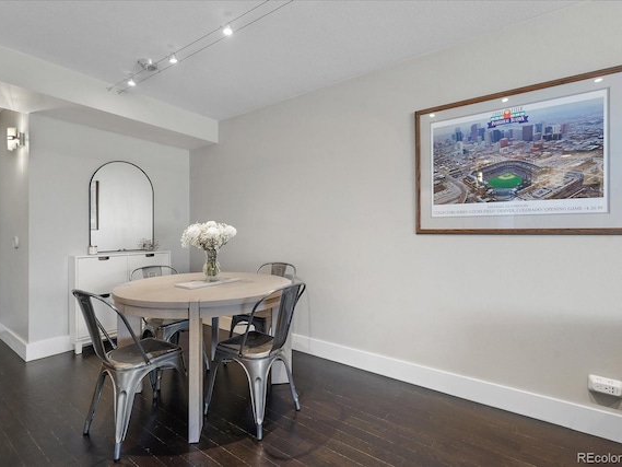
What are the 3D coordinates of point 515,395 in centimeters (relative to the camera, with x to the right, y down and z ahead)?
(136, 108, 230)

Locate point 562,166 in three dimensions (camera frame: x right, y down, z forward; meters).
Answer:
(1.55, -0.41, 2.13)

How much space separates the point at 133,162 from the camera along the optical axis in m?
3.97

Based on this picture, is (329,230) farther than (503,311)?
Yes

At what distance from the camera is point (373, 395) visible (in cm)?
251

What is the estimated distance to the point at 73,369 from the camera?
2.88m

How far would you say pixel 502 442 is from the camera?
1975 mm

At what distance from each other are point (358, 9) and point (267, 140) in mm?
1790

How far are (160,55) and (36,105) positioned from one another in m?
1.30

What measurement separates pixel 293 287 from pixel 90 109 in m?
2.59

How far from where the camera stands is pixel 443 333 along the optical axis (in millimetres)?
2598

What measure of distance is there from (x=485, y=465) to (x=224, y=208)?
344 cm

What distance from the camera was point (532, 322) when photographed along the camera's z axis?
2260mm

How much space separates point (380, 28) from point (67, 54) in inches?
93.4

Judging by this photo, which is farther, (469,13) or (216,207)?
(216,207)

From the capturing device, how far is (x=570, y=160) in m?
2.11

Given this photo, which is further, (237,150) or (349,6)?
(237,150)

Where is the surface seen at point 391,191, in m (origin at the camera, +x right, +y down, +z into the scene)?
(0.67, -0.35, 2.83)

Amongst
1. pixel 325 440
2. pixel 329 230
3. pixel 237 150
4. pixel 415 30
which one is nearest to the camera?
pixel 325 440

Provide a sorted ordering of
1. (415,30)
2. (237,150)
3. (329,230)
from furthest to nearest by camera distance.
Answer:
1. (237,150)
2. (329,230)
3. (415,30)

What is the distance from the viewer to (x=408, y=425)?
6.97 ft

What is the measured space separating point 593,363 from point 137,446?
8.93ft

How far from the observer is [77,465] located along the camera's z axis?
1700 mm
